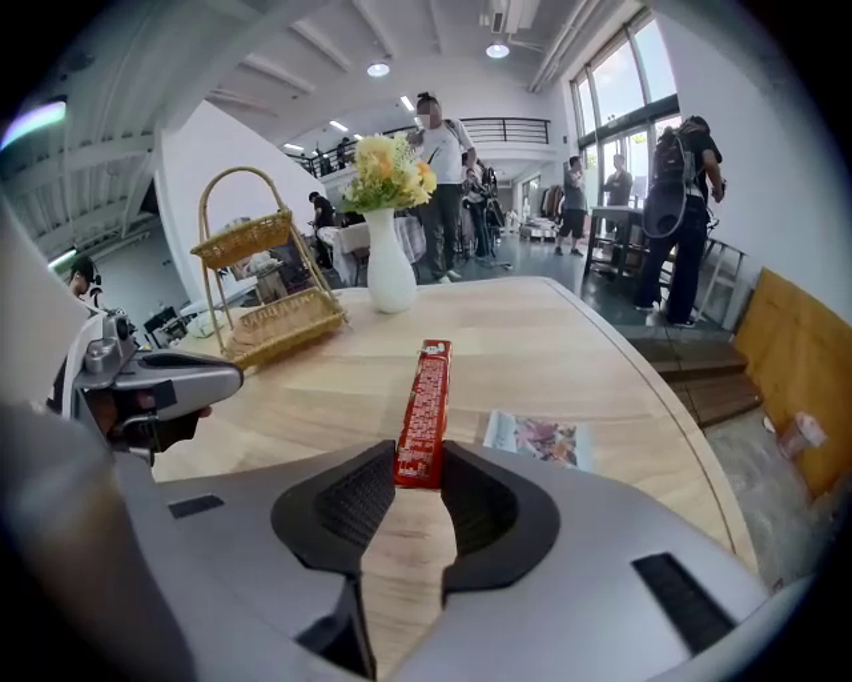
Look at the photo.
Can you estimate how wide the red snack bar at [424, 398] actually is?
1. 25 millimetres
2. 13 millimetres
1. 25 millimetres
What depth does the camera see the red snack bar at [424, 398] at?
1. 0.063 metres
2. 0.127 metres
2. 0.127 metres
